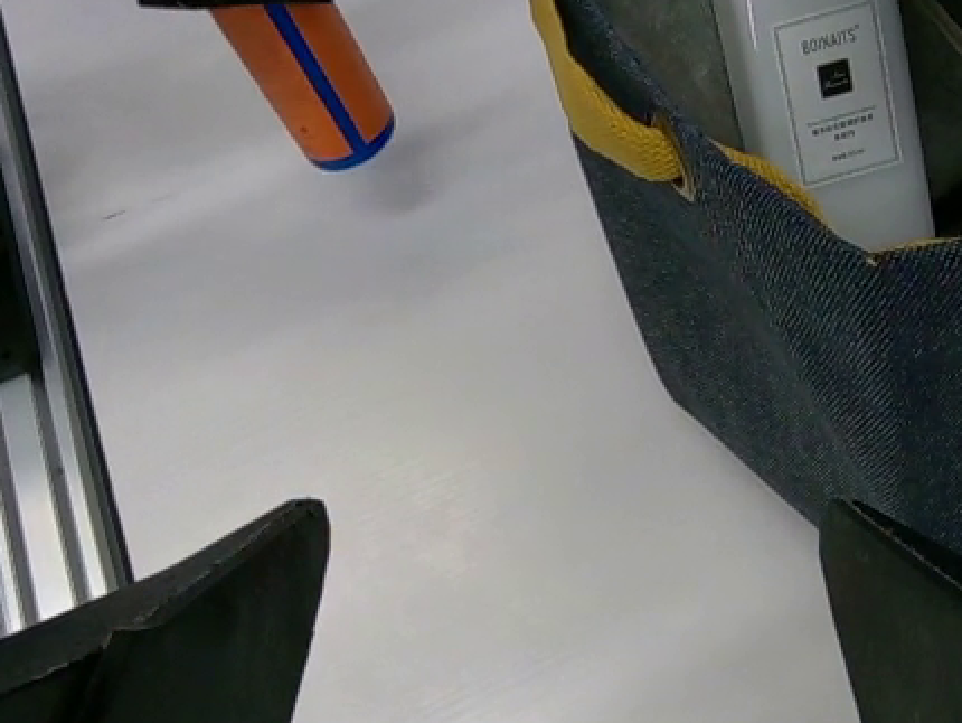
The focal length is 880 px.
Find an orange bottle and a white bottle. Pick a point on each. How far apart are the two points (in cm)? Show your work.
Orange bottle: pixel (303, 74), depth: about 42.3 cm
White bottle: pixel (826, 63), depth: about 38.9 cm
Offset across the image: about 24.5 cm
Depth offset = 42.3 - 38.9 = 3.4 cm
Total distance = sqrt(offset across the image^2 + depth offset^2) = sqrt(24.5^2 + 3.4^2) = 24.7 cm
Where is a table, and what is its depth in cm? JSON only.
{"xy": [482, 533], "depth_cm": 47.4}
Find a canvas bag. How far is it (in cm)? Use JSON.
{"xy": [931, 421], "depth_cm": 22.7}
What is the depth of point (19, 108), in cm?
61.6
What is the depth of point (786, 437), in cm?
33.3
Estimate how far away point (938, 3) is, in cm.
41.5
